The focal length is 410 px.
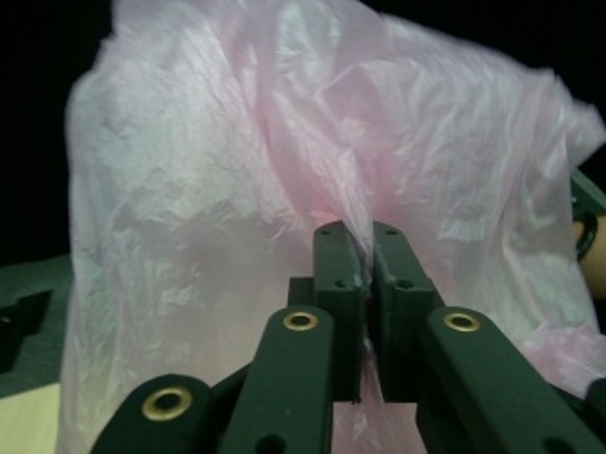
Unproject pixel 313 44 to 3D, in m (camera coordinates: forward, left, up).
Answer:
(0.168, -0.004, 0.075)

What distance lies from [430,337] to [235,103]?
0.416 ft

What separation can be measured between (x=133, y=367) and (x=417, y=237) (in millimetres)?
105

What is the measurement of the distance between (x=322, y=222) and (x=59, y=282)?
1.657 metres

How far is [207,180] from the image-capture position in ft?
0.501

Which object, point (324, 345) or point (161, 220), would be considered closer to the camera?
point (324, 345)

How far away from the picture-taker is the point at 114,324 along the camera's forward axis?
0.140m

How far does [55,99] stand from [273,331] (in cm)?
133.4

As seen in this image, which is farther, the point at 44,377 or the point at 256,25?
the point at 44,377

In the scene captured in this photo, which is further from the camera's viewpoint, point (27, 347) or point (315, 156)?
point (27, 347)

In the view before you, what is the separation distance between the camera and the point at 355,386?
3.26 inches

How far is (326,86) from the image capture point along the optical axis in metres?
0.160

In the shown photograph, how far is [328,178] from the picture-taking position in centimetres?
12.8

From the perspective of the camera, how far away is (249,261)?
0.480 feet

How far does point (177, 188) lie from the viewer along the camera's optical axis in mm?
152

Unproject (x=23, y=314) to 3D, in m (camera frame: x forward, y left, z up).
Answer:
(1.502, 1.001, -0.316)

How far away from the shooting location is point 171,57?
0.579 feet
